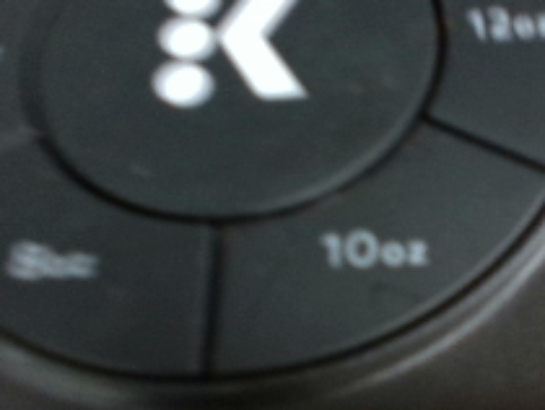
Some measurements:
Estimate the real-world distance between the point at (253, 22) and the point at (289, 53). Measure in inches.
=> 0.2
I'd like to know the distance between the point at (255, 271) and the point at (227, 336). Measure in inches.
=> 0.2
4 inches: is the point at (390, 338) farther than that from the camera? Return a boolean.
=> false
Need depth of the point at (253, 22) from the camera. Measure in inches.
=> 3.0
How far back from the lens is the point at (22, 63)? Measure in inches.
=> 3.1
